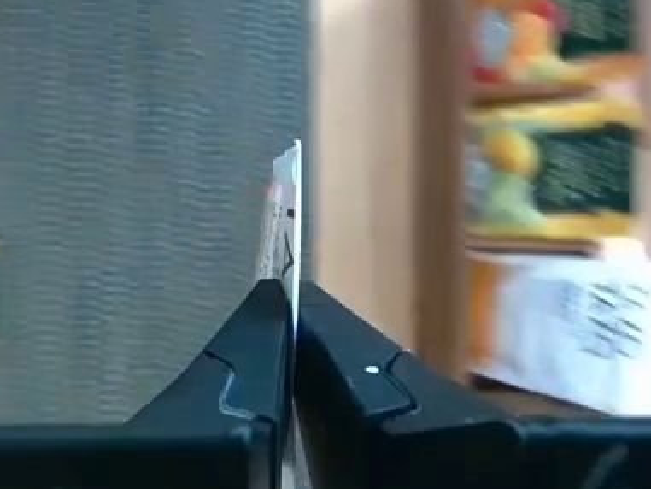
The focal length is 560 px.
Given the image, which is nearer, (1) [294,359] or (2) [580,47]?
(1) [294,359]

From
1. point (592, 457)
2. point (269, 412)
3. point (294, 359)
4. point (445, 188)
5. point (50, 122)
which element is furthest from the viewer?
point (445, 188)

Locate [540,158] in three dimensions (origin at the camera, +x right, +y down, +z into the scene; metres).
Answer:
(0.106, -0.044, 0.296)

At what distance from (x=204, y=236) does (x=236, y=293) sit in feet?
0.116

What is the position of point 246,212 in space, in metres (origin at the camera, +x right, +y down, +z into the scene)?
(-0.044, -0.017, 0.305)

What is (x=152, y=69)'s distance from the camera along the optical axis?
293 millimetres

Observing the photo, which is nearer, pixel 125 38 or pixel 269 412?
pixel 269 412

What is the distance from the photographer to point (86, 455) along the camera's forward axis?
0.033m

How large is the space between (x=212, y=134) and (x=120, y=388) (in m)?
0.146

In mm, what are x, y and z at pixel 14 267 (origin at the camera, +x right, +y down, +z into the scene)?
(-163, 13, 274)

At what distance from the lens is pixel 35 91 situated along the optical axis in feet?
0.912

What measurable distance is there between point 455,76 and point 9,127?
0.787ft

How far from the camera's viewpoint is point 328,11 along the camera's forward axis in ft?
1.044

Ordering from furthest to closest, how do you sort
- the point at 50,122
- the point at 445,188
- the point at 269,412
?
the point at 445,188, the point at 50,122, the point at 269,412

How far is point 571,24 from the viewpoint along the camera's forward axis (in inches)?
11.61

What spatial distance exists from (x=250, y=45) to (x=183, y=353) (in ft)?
0.570

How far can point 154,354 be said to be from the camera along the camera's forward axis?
292 millimetres

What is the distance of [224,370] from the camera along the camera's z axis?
69 mm

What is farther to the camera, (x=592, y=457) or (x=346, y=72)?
(x=346, y=72)

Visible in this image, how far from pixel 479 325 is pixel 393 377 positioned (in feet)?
0.820

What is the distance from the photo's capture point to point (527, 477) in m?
0.039

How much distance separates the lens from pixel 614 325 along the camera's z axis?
279mm

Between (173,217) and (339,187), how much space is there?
0.094 metres
